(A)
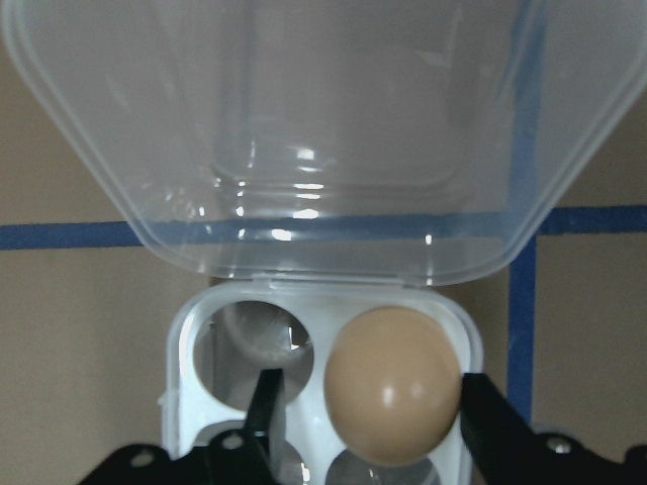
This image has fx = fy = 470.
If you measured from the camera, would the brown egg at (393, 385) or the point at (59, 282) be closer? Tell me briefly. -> The brown egg at (393, 385), it seems.
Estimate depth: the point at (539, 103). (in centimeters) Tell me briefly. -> Roughly 17 centimeters from the viewpoint.
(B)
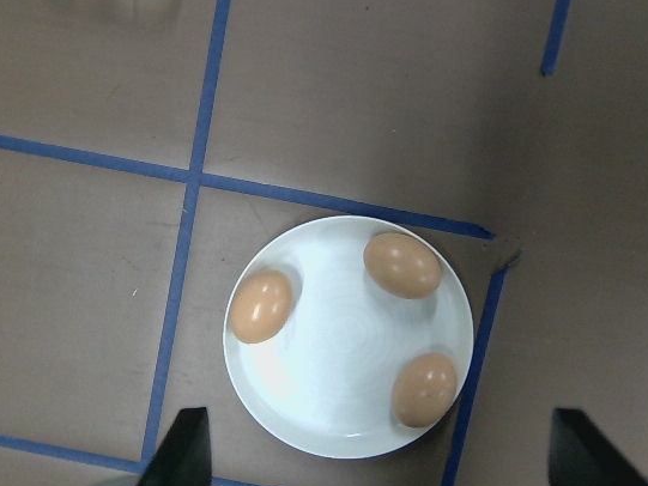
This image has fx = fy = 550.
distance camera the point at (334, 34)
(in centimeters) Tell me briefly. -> Estimated at 43 centimeters.
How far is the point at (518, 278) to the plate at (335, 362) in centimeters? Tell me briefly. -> Close to 16 centimeters.
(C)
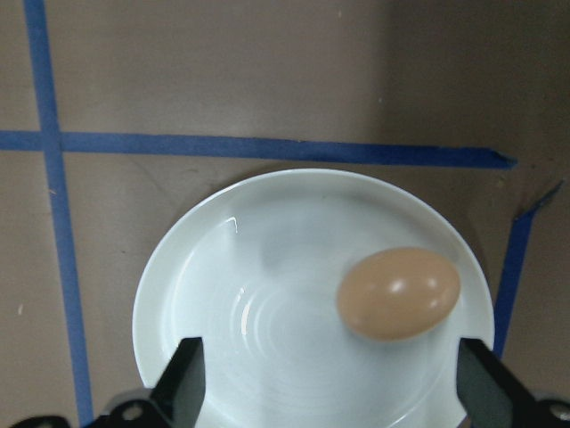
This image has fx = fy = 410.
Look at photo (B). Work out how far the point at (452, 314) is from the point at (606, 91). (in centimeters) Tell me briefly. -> ~21 centimeters
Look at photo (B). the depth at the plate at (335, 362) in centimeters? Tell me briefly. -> It's roughly 46 centimeters from the lens.
